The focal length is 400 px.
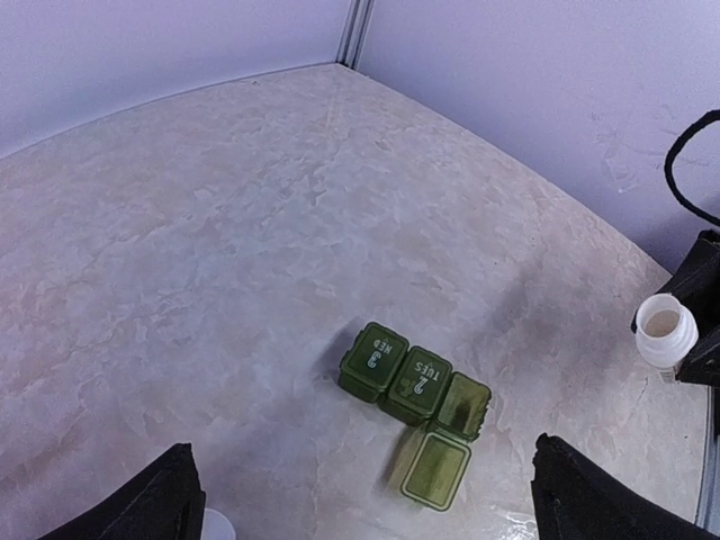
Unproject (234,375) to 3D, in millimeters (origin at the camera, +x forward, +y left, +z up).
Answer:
(217, 73, -60)

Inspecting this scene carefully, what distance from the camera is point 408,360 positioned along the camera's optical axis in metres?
0.225

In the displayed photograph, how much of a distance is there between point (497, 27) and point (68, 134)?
1.979 ft

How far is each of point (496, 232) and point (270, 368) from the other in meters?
0.262

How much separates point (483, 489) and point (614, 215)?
1.682 ft

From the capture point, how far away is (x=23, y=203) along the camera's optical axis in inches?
10.14

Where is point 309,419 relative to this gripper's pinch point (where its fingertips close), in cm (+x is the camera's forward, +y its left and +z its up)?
(11.6, 3.0, -3.2)

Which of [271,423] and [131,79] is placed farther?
[131,79]

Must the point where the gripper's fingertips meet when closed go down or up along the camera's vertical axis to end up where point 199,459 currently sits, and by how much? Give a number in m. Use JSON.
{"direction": "down", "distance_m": 0.047}

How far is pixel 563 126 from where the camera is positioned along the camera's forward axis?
526 mm

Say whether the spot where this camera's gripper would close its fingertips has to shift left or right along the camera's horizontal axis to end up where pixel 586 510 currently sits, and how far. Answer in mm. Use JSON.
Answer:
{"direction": "right", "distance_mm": 47}

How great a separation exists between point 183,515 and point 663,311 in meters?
0.202

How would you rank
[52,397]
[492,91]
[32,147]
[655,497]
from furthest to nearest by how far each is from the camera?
[492,91], [32,147], [655,497], [52,397]

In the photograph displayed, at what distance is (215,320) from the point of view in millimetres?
239

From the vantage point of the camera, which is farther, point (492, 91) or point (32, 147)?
point (492, 91)

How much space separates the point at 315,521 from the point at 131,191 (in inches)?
11.43

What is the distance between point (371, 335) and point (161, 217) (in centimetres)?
19.2

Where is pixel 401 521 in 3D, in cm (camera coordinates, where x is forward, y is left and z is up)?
(18.1, -2.1, -13.2)

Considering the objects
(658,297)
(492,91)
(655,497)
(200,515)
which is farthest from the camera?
(492,91)

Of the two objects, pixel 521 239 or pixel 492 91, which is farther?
pixel 492 91

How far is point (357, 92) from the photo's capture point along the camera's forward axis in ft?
1.798

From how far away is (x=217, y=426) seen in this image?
19.4cm

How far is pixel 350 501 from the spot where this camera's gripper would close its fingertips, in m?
0.113

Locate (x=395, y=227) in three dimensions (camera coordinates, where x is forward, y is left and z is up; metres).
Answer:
(0.345, -0.030, 0.037)

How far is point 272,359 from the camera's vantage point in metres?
0.231

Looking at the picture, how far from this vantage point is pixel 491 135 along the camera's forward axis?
2.003ft

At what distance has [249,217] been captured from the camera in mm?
310
